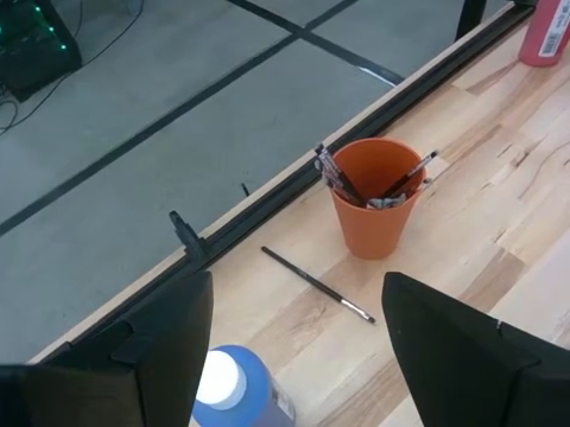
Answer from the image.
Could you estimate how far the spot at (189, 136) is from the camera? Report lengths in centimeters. 187.6 centimeters
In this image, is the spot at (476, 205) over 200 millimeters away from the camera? yes
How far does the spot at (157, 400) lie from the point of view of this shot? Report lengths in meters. 0.063 meters
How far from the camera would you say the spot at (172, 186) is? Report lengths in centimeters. 170.2 centimeters
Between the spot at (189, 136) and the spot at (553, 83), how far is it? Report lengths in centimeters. 160.8 centimeters
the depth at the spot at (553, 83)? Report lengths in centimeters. 50.6 centimeters
